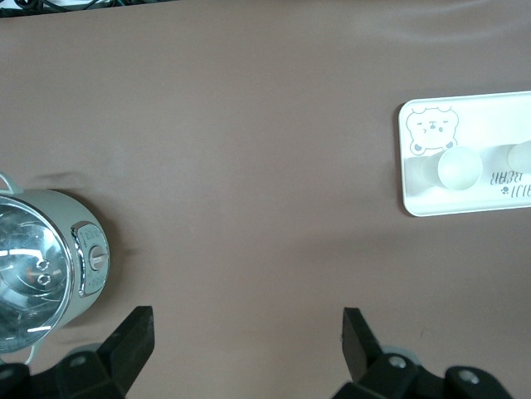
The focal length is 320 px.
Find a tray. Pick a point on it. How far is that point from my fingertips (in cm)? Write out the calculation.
Where the fingertips would meet: pixel (247, 325), depth ≈ 16.4 cm
Tray: pixel (465, 204), depth ≈ 62.2 cm
Ahead = object depth − fingertip depth = 62.2 − 16.4 = 45.8 cm
Right of the fingertips ≈ 39.4 cm
Down from the fingertips ≈ -6.1 cm
Distance = √(ahead² + right² + down²) = √(45.8² + 39.4² + (-6.1)²) = 60.7 cm
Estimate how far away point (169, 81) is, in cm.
59.7
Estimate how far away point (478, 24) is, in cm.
60.9
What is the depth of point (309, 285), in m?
0.626
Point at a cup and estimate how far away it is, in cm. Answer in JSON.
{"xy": [458, 169], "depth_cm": 53.5}
